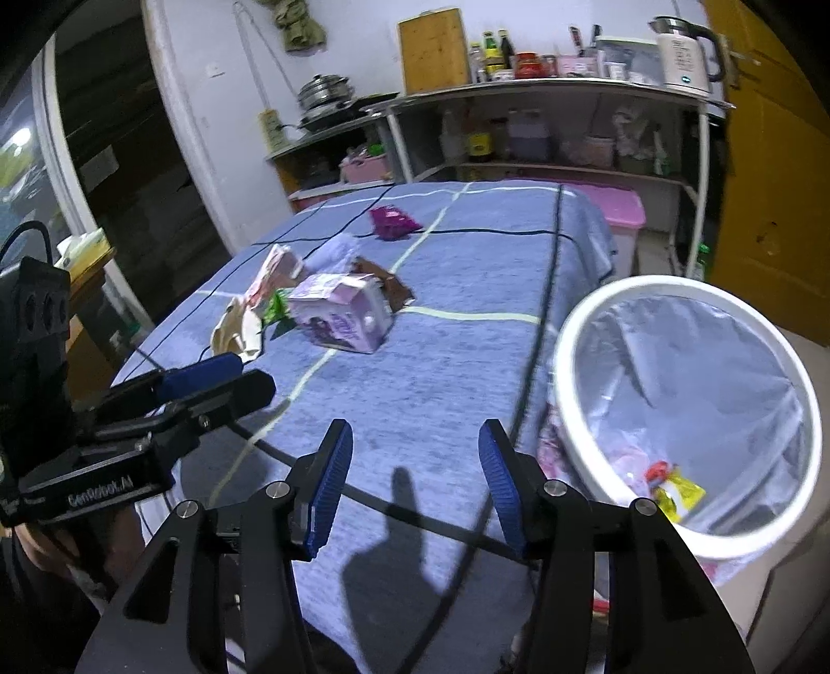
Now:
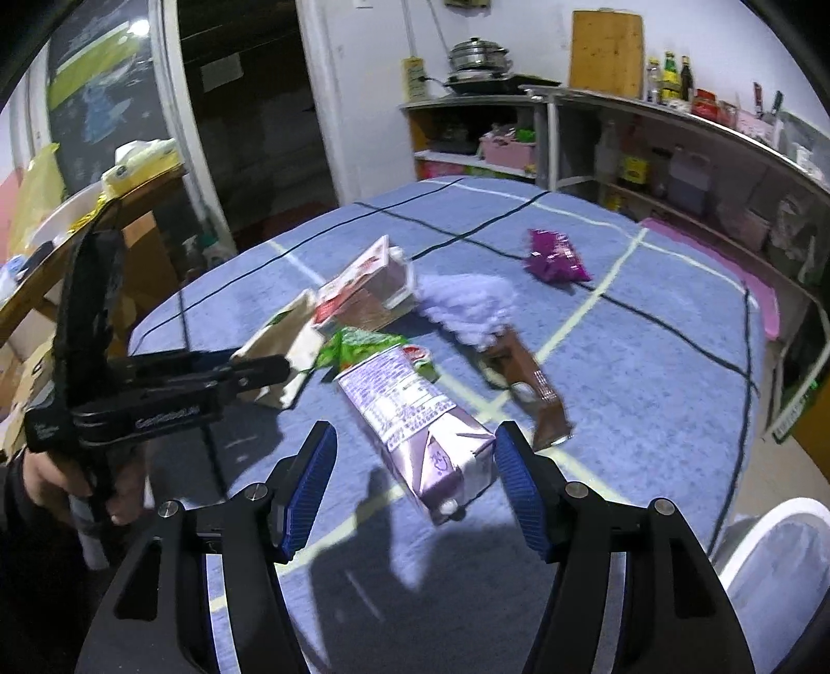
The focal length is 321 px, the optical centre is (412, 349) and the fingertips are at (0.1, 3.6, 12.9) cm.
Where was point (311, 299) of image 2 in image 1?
[241, 299]
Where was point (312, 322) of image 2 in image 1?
[249, 308]
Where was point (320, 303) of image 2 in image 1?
[249, 298]
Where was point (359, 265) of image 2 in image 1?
[266, 265]
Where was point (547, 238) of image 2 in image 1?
[380, 211]
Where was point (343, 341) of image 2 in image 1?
[279, 297]
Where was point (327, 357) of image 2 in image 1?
[271, 315]
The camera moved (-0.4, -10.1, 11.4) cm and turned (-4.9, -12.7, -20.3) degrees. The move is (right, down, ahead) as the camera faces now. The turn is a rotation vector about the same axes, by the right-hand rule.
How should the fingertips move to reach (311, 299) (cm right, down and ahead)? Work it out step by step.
Same point in image 1: (241, 299)
Lens distortion: too large to triangulate
Estimated depth ≈ 23.2 cm
Right of the camera ≈ -7.7 cm
Down from the camera ≈ -3.8 cm
From the fingertips = (right, down, depth) - fingertips = (-7.7, -3.8, 23.2) - (0.1, 3.6, 12.9) = (-7.8, -7.4, 10.3) cm
Between the fingers? no
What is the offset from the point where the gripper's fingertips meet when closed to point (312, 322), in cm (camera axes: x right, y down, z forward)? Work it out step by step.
Same point in image 1: (249, 308)
Lens distortion: too large to triangulate
Estimated depth ≈ 22.0 cm
Right of the camera ≈ -7.1 cm
Down from the camera ≈ -1.9 cm
From the fingertips = (right, down, depth) - fingertips = (-7.1, -1.9, 22.0) - (0.1, 3.6, 12.9) = (-7.2, -5.5, 9.1) cm
Between the fingers? no
